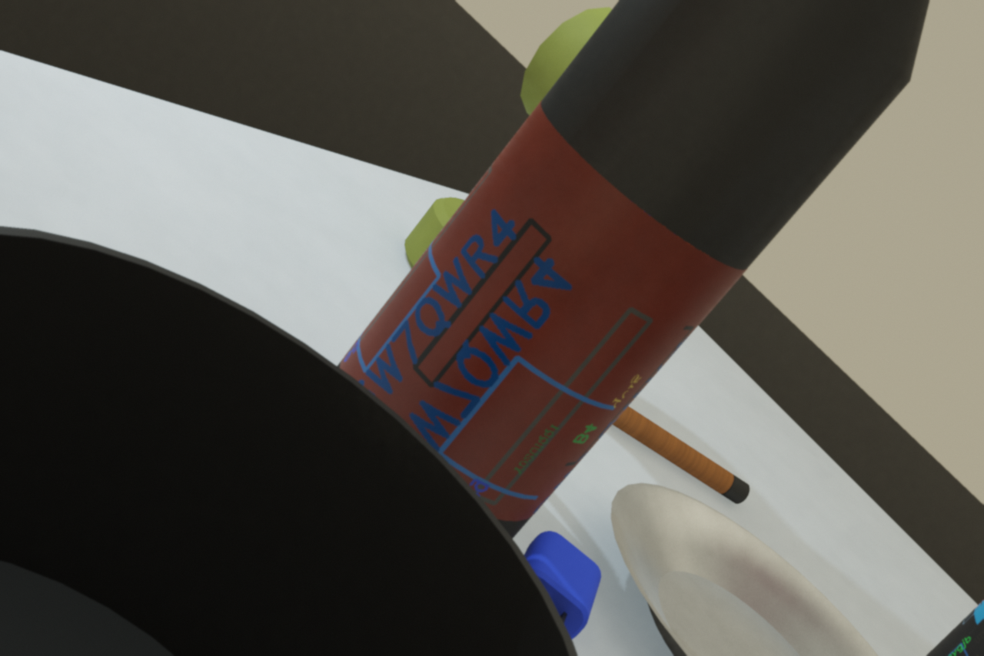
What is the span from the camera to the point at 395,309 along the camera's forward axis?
465 millimetres

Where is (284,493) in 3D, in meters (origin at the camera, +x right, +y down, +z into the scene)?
(-0.052, 0.042, 0.348)

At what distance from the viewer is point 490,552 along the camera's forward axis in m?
0.326

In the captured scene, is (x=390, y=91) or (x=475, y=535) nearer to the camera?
(x=475, y=535)

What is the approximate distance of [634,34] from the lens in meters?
0.420

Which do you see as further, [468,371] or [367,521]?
[468,371]

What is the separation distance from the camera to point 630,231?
0.421 m

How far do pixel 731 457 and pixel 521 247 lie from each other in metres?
0.452

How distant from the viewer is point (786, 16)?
0.397m

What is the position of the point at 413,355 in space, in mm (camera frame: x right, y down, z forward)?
(-26, 9, 451)

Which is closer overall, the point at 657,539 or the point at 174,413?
the point at 174,413

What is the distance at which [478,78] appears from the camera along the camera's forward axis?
4952mm

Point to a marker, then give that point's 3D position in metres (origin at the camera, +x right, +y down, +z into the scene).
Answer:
(683,455), at (0.105, 0.070, 0.760)

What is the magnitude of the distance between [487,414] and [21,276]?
0.590 ft

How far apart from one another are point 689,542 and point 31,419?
0.392 m

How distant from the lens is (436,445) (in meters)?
0.449

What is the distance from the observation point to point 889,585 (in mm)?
848

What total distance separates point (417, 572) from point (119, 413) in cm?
8.2
